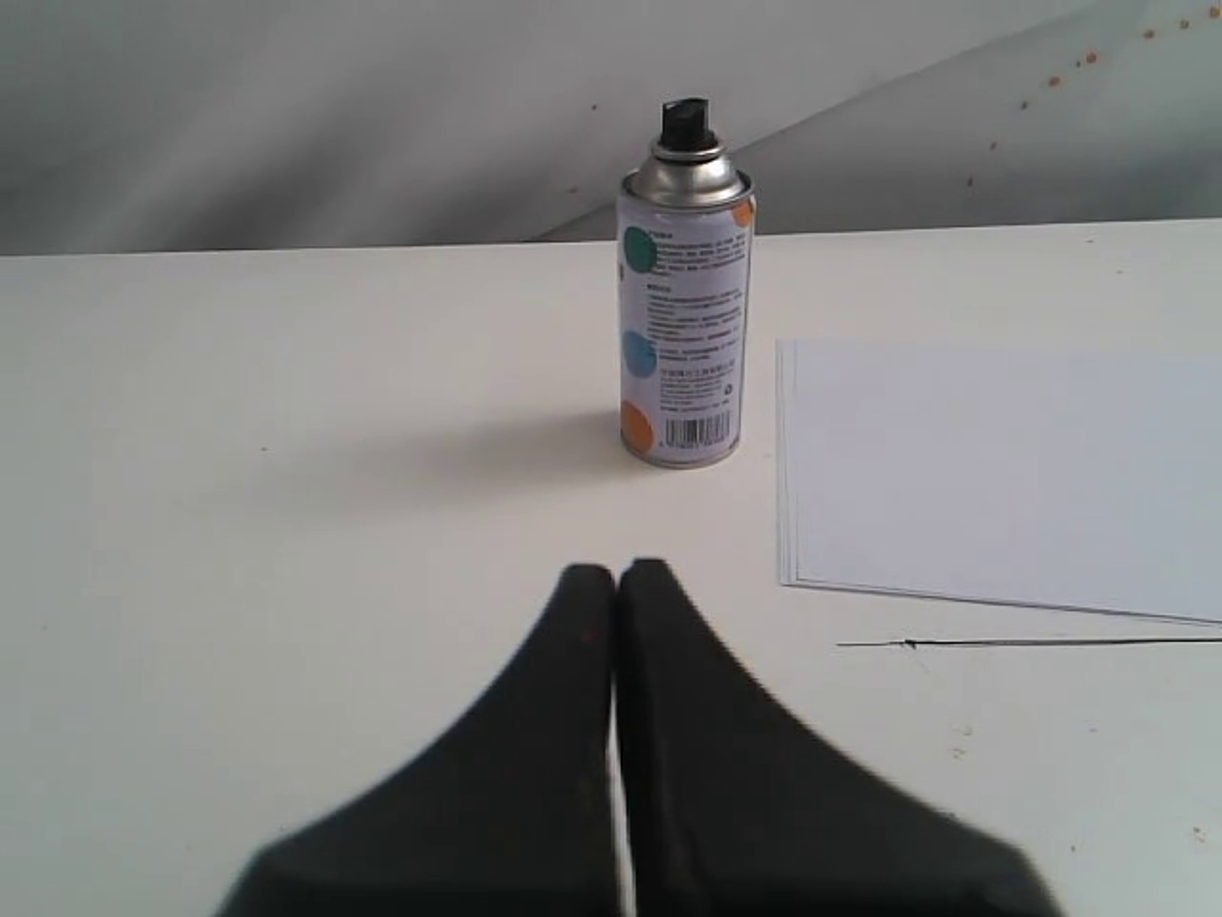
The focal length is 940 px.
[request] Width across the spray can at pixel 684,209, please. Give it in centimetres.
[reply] 6
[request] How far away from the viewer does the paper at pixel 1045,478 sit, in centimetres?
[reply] 44
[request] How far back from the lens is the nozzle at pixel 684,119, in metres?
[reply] 0.38
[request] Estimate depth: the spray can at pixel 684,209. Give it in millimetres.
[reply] 379
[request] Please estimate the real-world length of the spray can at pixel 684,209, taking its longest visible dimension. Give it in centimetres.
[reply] 17
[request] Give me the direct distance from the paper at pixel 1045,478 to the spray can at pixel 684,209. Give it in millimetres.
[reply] 216
